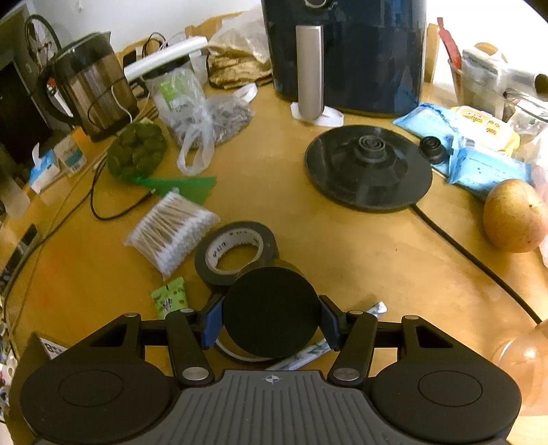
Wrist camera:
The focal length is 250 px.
Operator: When you look at this picture and think about how far things are from the camera, which would you say is nearer, point column 61, row 270 or the black tape roll seen at column 236, row 251? If it isn't there, say "n/a".
Robot: The black tape roll seen at column 236, row 251.
Operator: At which pixel can you see the kettle, and how far away, in centimetres? If it isn't there, say "n/a".
Robot: column 96, row 88, 40.5 cm
Operator: Depth reading at the black round lid-like disc seen at column 270, row 311? If it isn't there, say "n/a".
Robot: Around 12.5 cm.
Operator: Is the dark air fryer seen at column 345, row 54 more than 60 cm from where the picture was taken? Write 1 for yes and 0 for no. If it isn't there, say "n/a".
Robot: 0
Operator: Tell me the distance between the camera and point column 399, row 80.
Robot: Around 27.9 cm.
